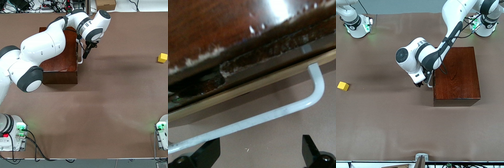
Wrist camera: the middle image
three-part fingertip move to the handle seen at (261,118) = Right: 0 centimetres, then up: 4 centimetres, then back: 5 centimetres.
